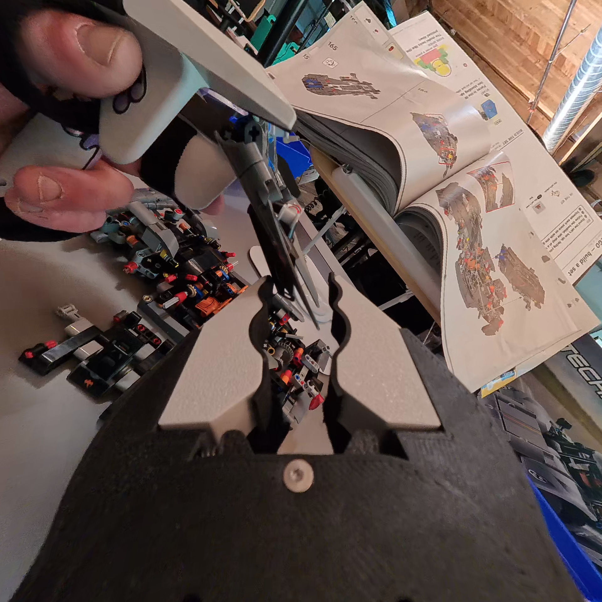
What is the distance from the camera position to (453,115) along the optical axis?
29.0cm

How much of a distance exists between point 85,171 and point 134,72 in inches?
2.44

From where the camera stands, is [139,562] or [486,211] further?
[486,211]

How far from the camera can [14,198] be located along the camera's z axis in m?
0.113

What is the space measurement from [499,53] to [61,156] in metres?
6.726

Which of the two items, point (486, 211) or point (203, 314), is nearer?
point (203, 314)

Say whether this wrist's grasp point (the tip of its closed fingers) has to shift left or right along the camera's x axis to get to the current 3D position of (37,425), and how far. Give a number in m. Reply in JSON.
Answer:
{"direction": "left", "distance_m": 0.151}

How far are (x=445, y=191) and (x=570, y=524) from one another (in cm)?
47.9

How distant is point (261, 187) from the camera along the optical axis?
105mm

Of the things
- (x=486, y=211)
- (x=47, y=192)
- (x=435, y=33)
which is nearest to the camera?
(x=47, y=192)

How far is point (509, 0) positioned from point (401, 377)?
18.552 ft

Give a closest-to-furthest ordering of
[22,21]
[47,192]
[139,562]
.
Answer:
1. [139,562]
2. [22,21]
3. [47,192]

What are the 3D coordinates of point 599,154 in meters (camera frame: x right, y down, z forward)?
(4.851, -2.391, 4.111)

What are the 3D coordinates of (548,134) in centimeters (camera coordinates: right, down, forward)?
(344.8, -232.0, 352.2)

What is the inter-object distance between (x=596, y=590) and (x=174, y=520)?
61.0cm

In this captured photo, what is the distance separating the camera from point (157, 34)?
0.273 feet

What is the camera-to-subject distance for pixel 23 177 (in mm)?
108

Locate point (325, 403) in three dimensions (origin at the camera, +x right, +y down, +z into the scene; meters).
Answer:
(0.030, 0.125, 0.310)

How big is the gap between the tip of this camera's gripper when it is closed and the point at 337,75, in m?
0.309

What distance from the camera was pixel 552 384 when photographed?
1.120 feet

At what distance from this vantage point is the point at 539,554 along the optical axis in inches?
1.70

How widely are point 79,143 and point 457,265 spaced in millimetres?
311

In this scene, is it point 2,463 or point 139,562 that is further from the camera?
point 2,463

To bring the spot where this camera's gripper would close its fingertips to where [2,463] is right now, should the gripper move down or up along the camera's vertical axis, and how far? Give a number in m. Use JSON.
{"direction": "down", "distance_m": 0.097}

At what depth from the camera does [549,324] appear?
0.317 metres

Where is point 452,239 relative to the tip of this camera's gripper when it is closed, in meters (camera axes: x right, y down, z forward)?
(0.148, -0.045, 0.095)

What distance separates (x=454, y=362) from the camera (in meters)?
0.278
